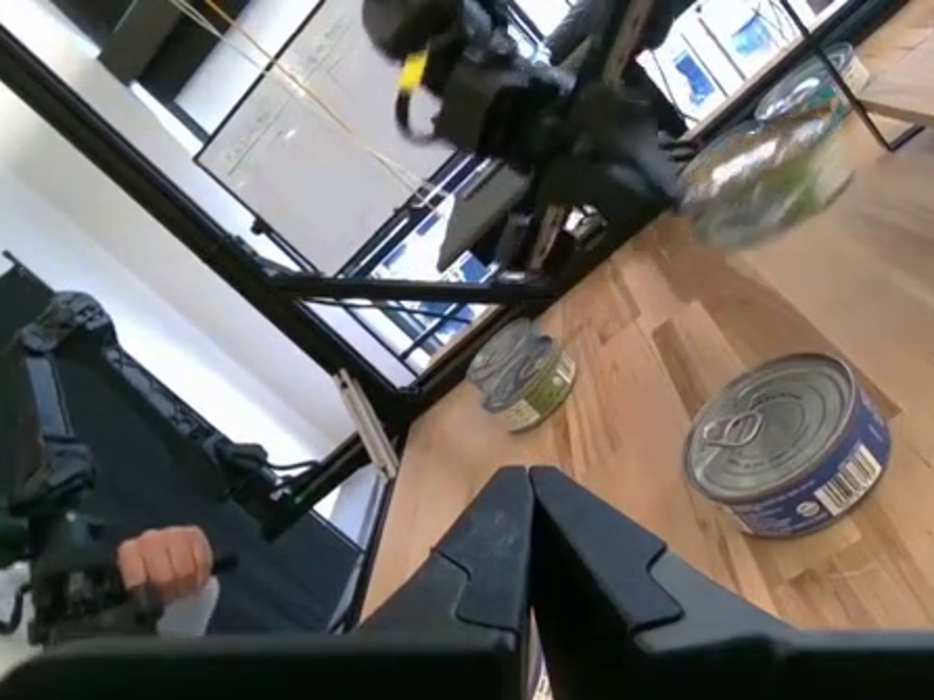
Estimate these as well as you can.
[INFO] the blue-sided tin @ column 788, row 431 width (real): 77 mm.
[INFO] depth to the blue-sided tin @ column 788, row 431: 295 mm.
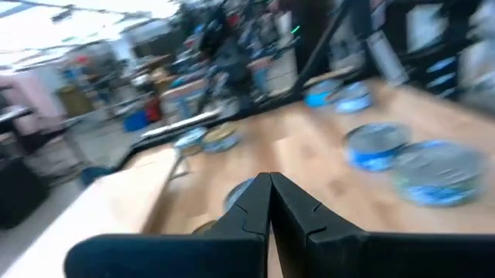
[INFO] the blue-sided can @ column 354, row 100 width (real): 75 mm.
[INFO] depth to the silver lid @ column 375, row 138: 366 mm.
